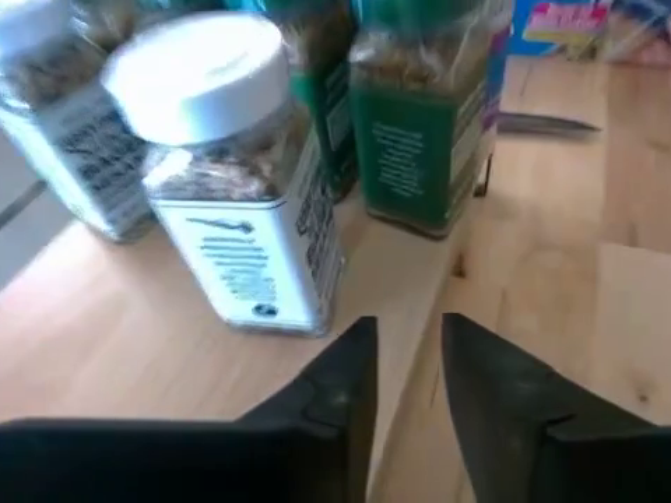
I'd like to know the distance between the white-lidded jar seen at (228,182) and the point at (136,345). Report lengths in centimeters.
10cm.
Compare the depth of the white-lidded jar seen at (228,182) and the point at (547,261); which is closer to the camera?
The white-lidded jar seen at (228,182).
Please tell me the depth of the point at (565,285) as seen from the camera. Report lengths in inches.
9in.
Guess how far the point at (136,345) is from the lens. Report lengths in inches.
7in.
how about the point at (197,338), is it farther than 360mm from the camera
No.
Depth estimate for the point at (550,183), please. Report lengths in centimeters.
28cm.
